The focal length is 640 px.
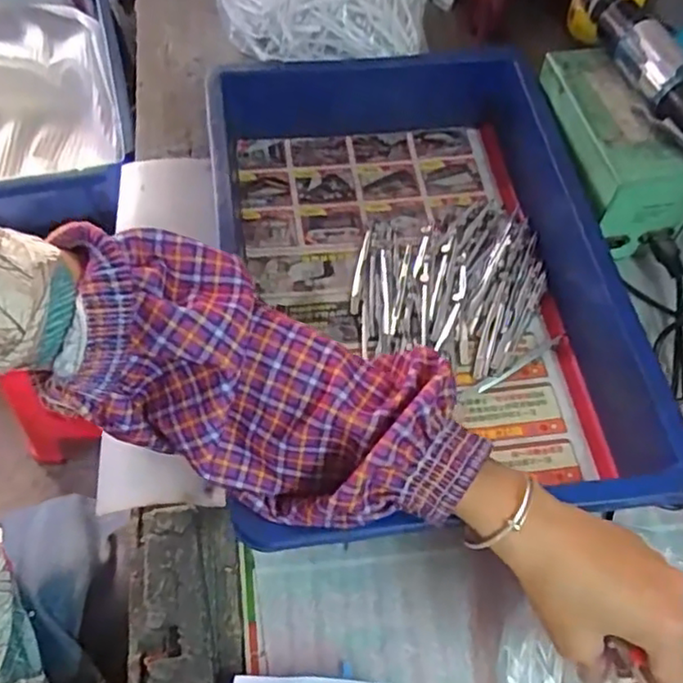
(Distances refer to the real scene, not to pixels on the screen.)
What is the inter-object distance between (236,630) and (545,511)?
0.703 ft

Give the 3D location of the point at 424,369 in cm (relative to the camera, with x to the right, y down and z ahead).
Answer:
(4.5, 1.6, 35.3)

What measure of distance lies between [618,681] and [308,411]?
239 mm

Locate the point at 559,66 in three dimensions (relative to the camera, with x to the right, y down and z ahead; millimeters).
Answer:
(185, -230, 584)

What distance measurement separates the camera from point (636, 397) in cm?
45.2

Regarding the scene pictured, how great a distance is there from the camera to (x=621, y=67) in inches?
22.10

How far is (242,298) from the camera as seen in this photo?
341mm

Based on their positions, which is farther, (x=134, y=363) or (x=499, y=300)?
(x=499, y=300)

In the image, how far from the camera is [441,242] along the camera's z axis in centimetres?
57.5

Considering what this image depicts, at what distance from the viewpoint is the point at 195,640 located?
37.8cm

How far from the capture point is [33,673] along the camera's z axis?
42.8cm

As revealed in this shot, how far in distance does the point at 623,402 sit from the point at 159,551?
345mm

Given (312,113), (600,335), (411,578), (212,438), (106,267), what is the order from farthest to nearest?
(312,113), (600,335), (411,578), (212,438), (106,267)

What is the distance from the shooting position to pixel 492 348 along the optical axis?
516 millimetres

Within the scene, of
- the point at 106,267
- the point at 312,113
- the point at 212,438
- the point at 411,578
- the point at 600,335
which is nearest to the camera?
the point at 106,267

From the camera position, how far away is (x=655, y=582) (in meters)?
0.31

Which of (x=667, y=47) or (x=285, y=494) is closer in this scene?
(x=285, y=494)

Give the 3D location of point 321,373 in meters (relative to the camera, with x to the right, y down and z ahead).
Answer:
(-0.011, 0.018, 0.338)

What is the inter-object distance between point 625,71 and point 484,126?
0.451 ft

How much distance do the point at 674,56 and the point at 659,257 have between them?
15.1 centimetres

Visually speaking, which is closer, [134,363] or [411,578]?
[134,363]

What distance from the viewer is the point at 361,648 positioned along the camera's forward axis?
0.39m

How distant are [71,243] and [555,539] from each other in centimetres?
28.1
